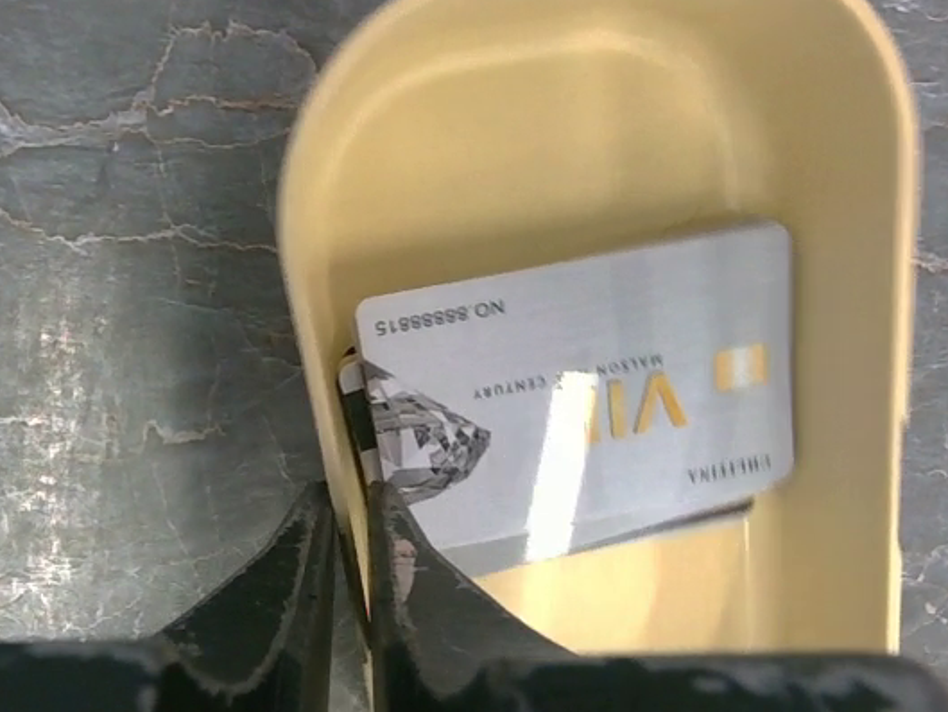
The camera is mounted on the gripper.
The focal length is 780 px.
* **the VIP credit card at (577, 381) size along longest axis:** 3in.
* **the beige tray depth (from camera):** 6in.
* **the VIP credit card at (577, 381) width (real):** 2in.
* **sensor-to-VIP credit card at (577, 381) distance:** 6in.
